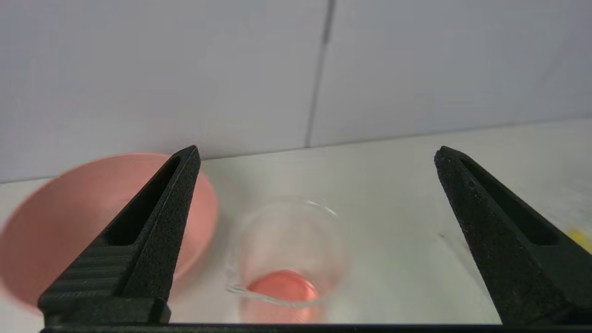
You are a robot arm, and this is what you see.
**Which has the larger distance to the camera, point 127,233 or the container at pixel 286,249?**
The farther one is the container at pixel 286,249.

